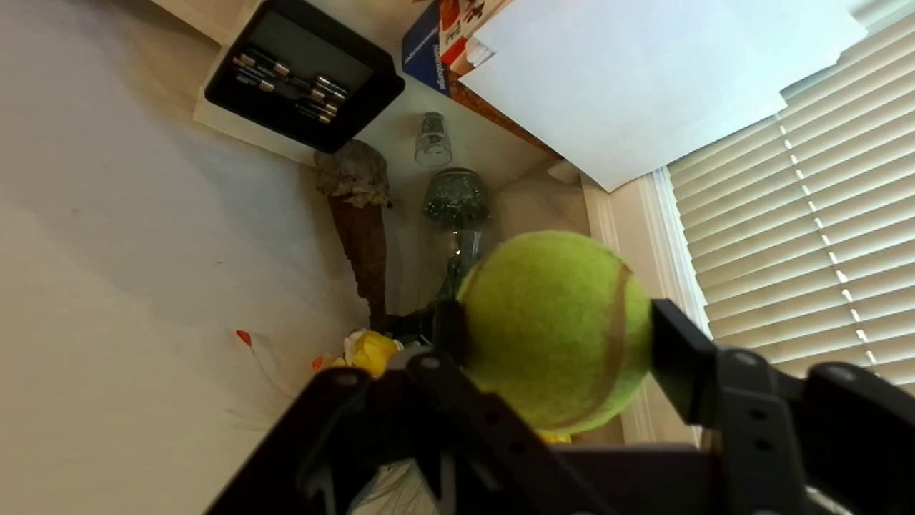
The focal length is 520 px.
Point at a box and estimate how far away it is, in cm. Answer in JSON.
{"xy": [374, 99], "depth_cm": 65.3}
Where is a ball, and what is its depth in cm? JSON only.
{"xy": [553, 321], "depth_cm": 14.1}
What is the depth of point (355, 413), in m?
0.106
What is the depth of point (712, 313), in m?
0.589
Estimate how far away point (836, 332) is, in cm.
49.3
